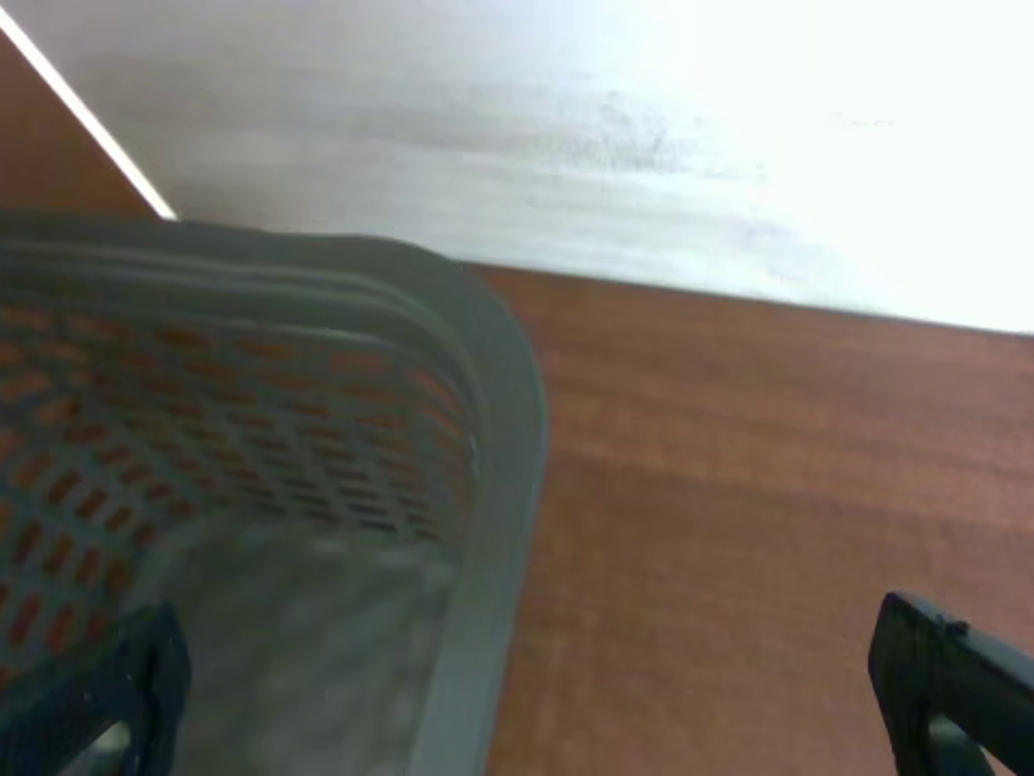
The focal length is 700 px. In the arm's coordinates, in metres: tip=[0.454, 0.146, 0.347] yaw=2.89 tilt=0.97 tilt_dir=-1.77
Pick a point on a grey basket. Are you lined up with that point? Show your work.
Grey basket: pixel (210, 417)
Where the gripper would land if it went straight down: (580, 746)
Gap right in the picture ≈ -0.167 m
Gap up in the picture ≈ 0.131 m
Picture right, in the arm's axes = (cos(yaw), sin(yaw)) = (cos(2.89), sin(2.89)) = (-0.969, 0.249)
Picture up, in the arm's axes = (-sin(yaw), cos(yaw)) = (-0.249, -0.969)
Move = gap right · picture right + gap up · picture up = -0.167 · (-0.969, 0.249) + 0.131 · (-0.249, -0.969) = (0.129, -0.169) m
Target = tip + move = (0.454, 0.146) + (0.129, -0.169) = (0.583, -0.023) m
Length of the move = √(0.129² + (-0.169)²) = 0.213 m
Lined up (within 0.02 m)? 0.213 ≥ 0.02, so no
